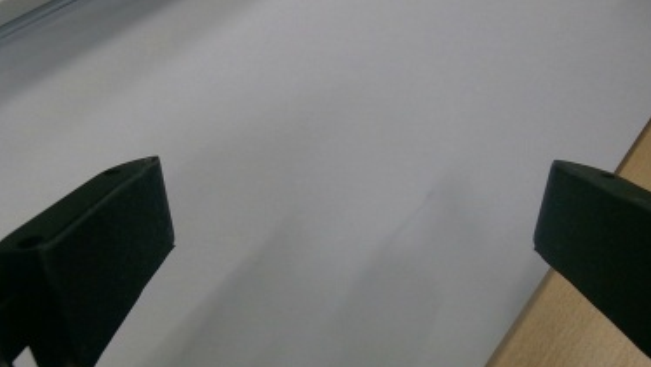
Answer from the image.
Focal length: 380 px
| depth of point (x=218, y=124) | 0.16 metres. |
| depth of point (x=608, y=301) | 0.07 metres. |
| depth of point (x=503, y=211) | 0.14 metres. |
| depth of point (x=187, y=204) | 0.14 metres. |
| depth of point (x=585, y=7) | 0.19 metres. |
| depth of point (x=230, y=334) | 0.12 metres. |
